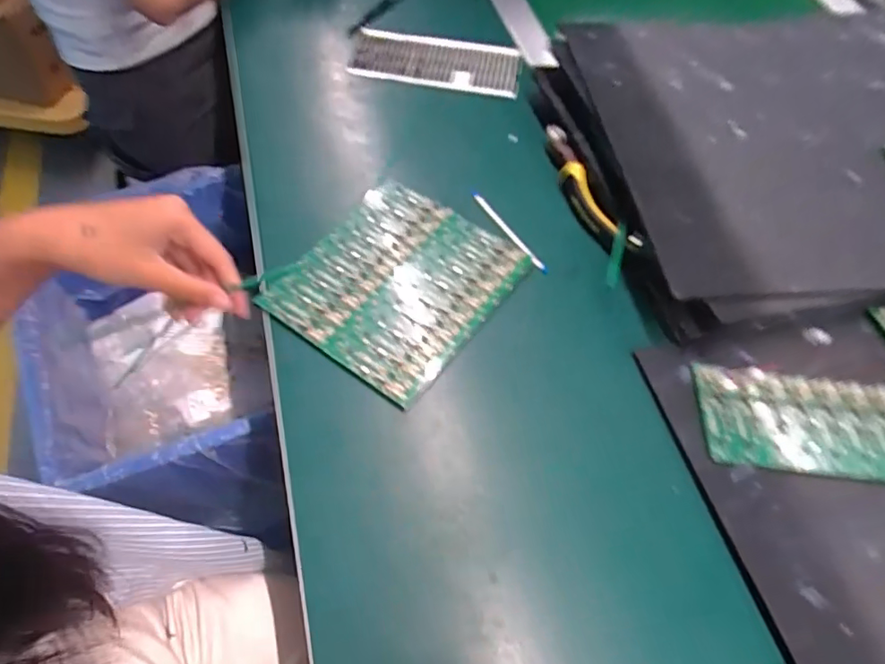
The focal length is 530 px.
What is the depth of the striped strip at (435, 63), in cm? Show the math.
Edges: (351, 51), (518, 75)
Actual span: about 20.4 cm
Span in the image = sqrt((518 - 351)^2 + (75 - 51)^2) = 169 px
Depth = focal length * actual span / span in the image = 530 * 20.4 / 169 = 64.0 cm
